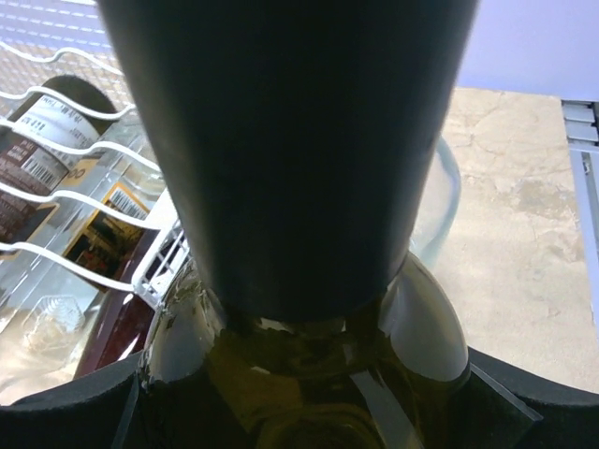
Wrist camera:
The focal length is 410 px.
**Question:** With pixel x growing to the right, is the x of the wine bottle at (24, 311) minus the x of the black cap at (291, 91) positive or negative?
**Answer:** negative

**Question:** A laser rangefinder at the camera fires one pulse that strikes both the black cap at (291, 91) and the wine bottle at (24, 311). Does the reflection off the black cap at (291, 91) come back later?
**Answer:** no

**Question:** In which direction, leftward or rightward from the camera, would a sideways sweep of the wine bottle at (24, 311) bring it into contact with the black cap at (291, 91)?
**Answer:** rightward

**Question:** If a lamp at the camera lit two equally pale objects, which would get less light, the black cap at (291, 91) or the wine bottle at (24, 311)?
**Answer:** the wine bottle

